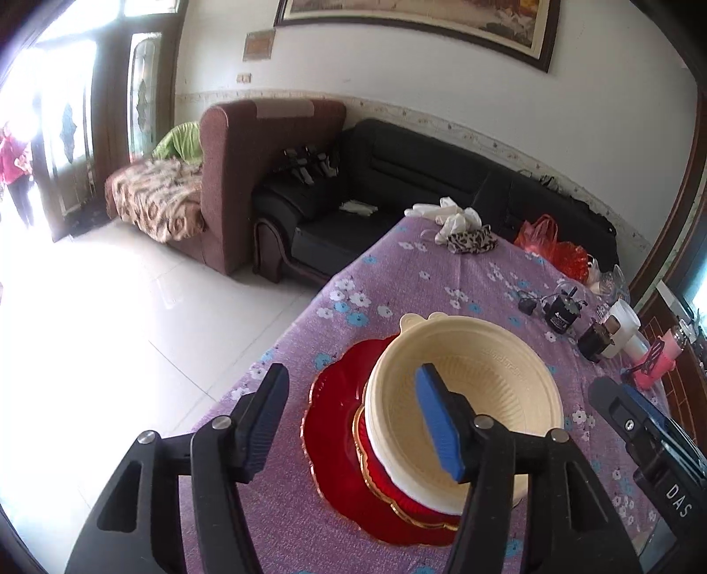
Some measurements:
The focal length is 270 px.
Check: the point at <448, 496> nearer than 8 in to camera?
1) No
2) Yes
2) Yes
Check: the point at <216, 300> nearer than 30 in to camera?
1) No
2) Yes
1) No
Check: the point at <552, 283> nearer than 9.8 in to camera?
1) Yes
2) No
2) No
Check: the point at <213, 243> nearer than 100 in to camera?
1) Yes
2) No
1) Yes
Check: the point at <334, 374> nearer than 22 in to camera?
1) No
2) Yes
2) Yes
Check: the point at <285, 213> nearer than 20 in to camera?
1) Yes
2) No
2) No
